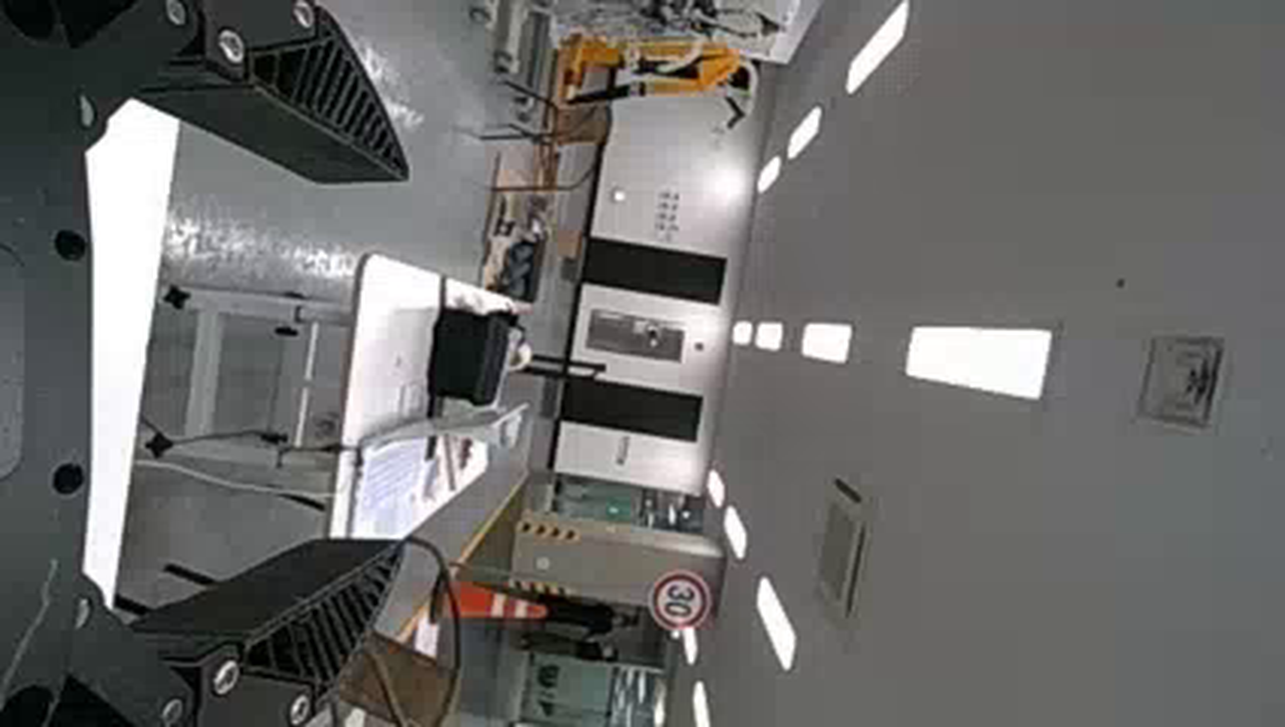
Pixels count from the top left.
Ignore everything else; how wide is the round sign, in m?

0.46

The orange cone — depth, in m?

4.81

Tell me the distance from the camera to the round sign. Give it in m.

5.16

